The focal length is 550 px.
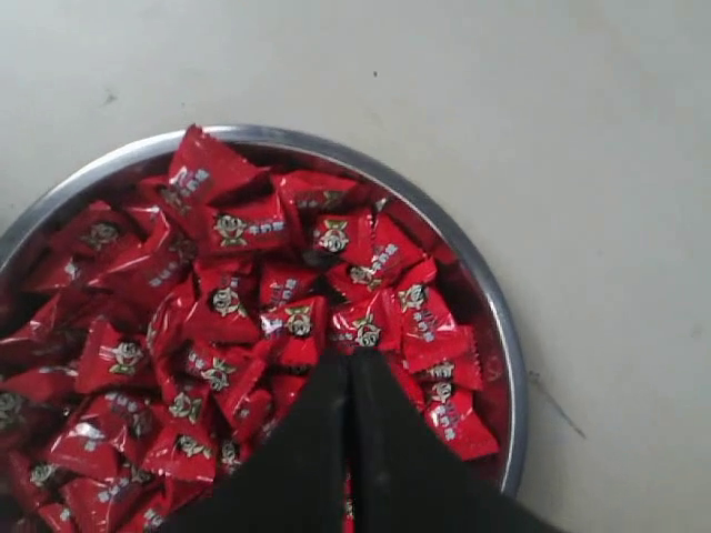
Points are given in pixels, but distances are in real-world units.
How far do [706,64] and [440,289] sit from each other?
165mm

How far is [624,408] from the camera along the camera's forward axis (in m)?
0.261

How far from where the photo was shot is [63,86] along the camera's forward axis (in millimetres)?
254

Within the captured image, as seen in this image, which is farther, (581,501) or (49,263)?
(581,501)

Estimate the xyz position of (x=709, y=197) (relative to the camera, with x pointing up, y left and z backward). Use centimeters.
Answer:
(2.1, -16.7, -26.0)

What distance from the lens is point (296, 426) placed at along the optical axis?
8.4 centimetres

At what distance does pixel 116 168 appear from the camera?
218 mm

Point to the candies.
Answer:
(234, 301)

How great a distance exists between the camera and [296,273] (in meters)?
0.241

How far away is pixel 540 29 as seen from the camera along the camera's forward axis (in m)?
0.259

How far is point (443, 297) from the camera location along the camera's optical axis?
0.818 feet

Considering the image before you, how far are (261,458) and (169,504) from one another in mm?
194

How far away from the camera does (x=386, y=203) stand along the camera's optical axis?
0.231 metres

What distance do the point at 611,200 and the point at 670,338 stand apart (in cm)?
7.1

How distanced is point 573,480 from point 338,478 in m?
0.232

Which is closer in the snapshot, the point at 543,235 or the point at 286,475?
the point at 286,475

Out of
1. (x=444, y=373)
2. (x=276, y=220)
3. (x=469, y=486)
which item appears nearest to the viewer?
(x=469, y=486)

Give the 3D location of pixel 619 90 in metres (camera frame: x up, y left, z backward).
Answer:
(0.072, -0.125, -0.260)
